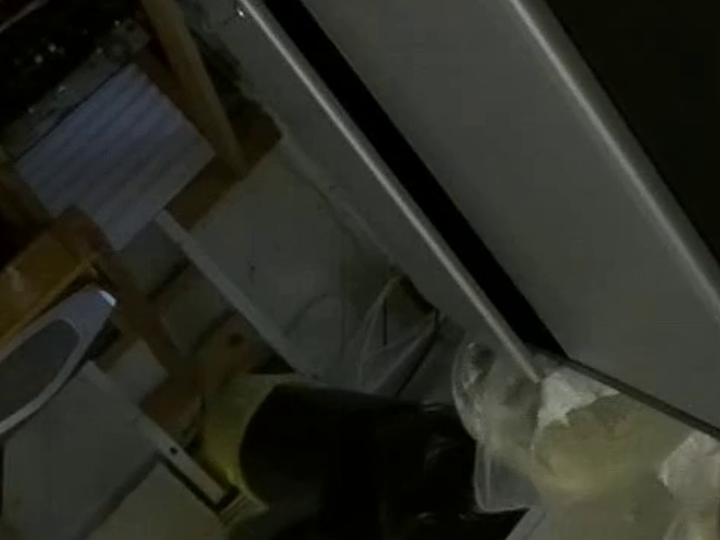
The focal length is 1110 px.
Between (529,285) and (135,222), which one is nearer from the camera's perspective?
(529,285)

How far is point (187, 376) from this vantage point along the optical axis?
232.2 cm

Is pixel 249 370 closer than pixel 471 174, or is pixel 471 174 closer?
pixel 471 174

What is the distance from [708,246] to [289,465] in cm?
146.4

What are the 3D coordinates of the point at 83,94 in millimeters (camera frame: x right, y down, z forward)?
(-517, -328, 2094)

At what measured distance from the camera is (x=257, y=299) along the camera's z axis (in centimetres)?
239.2

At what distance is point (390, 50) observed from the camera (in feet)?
3.052

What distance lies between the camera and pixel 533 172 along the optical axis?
2.830 feet

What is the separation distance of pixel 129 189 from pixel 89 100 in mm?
185

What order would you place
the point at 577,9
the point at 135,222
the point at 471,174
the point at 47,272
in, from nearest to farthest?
the point at 577,9, the point at 471,174, the point at 47,272, the point at 135,222

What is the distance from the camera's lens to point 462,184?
1.045 m

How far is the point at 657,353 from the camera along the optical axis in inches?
36.14

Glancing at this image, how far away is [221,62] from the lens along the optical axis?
7.510 ft

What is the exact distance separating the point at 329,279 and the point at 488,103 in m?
1.647

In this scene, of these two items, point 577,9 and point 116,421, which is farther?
point 116,421

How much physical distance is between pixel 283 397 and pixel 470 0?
5.120 feet

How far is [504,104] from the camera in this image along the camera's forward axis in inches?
31.81

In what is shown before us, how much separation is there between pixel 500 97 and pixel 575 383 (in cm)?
45.7

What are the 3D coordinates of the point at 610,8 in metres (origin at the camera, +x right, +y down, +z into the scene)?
(0.156, -0.163, 0.694)

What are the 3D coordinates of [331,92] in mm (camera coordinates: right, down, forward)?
(-27, -168, 1061)

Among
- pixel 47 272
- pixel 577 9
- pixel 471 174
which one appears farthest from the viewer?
pixel 47 272

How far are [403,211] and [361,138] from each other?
0.088 meters

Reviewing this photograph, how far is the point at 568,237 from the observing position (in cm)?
89.8
